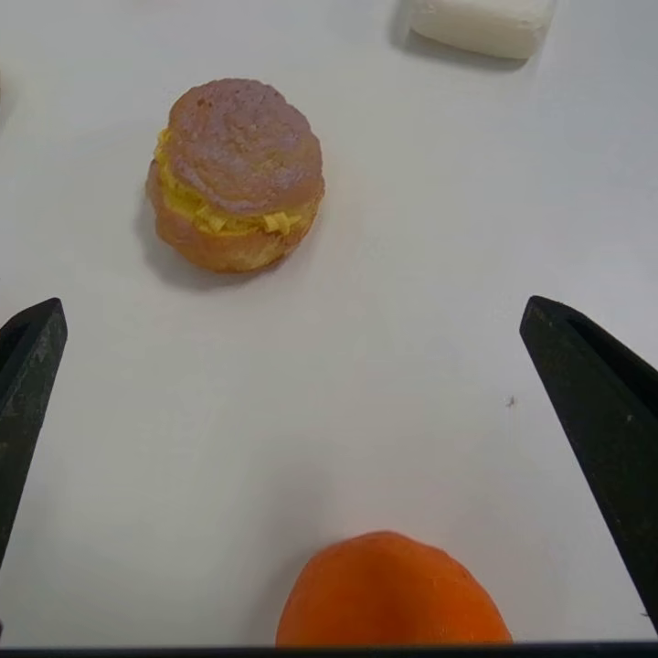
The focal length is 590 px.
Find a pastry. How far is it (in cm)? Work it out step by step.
Pixel: (235, 172)
Endpoints: (205, 268), (268, 86)
Size in pixels = sqrt((268 - 205)^2 + (268 - 86)^2) = 193 px
Real size ≈ 7.6 cm
Distance = focal length * real size / size in pixels = 590 * 7.6 / 193 = 23.2 cm
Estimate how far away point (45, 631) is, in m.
0.24
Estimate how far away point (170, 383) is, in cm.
25.9
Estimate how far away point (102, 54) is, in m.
0.31
